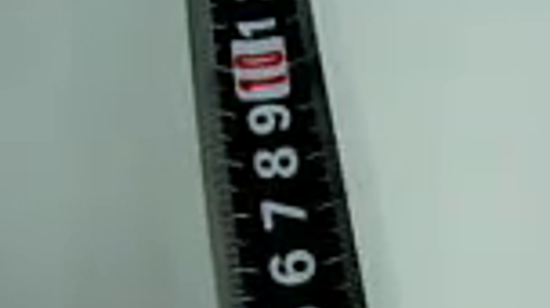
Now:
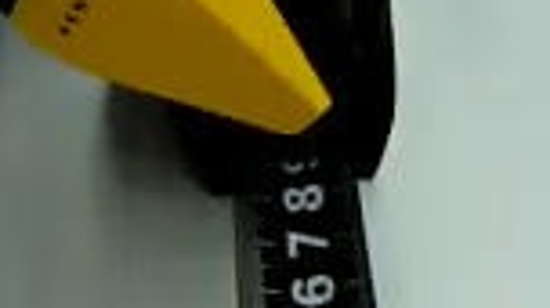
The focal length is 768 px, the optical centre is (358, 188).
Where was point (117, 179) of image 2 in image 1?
out of view
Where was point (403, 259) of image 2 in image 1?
out of view
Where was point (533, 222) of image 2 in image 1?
out of view
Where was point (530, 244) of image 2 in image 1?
out of view
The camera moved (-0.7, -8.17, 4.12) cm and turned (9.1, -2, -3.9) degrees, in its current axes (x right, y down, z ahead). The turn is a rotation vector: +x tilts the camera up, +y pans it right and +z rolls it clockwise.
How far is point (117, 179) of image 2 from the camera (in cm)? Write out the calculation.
In image 1: out of view, so can't triangulate
Estimated depth ≈ 16.9 cm
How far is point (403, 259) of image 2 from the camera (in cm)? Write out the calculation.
In image 1: out of view, so can't triangulate
Estimated depth ≈ 15.6 cm
